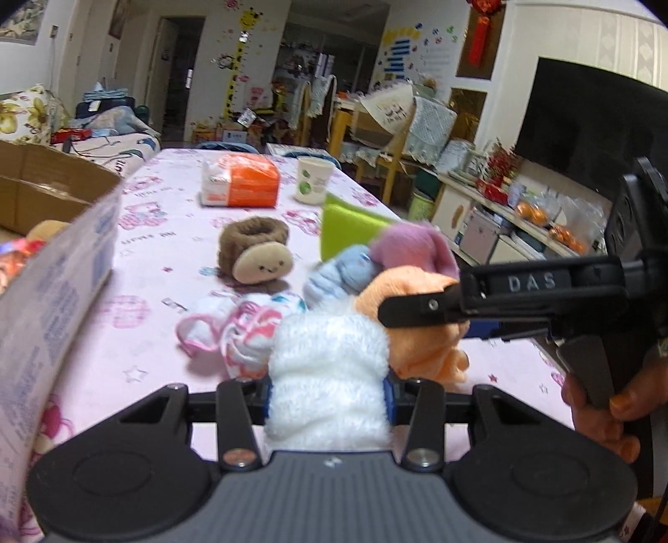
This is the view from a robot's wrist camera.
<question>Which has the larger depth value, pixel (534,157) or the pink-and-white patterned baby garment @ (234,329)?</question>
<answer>Pixel (534,157)</answer>
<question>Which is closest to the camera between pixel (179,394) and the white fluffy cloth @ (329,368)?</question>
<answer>Pixel (179,394)</answer>
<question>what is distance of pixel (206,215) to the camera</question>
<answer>~39.0 cm</answer>
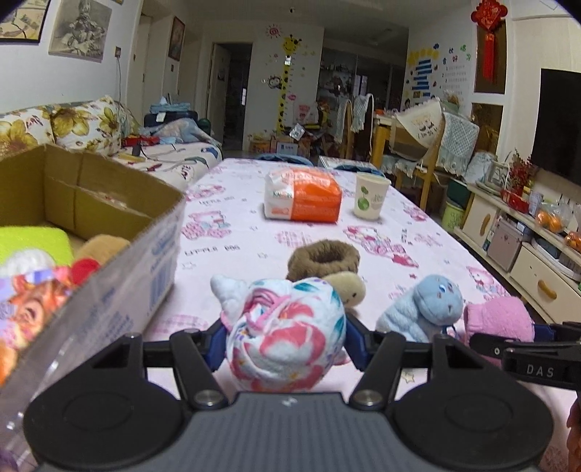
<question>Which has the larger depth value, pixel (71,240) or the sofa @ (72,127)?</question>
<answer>The sofa @ (72,127)</answer>
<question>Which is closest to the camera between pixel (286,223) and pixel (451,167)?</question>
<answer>Pixel (286,223)</answer>
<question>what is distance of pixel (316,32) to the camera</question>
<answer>~282.2 cm</answer>
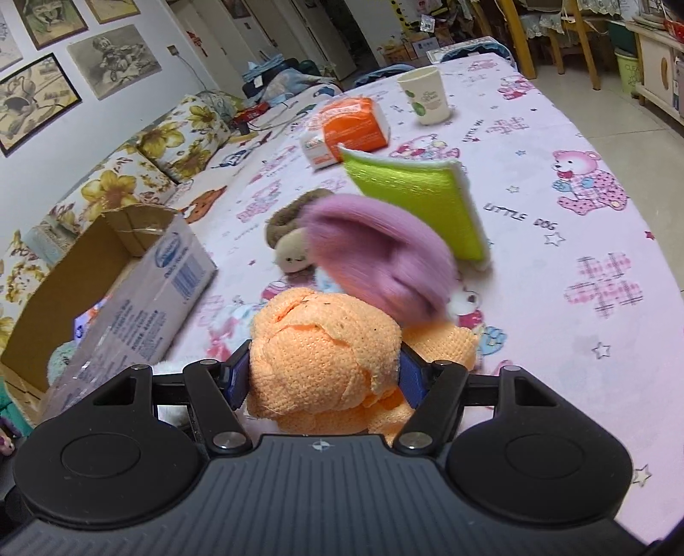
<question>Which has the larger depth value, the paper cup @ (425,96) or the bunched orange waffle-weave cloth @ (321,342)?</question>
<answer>The paper cup</answer>
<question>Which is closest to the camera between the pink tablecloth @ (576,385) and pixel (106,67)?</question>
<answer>The pink tablecloth @ (576,385)</answer>
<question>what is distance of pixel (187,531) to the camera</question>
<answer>~3.4 cm</answer>
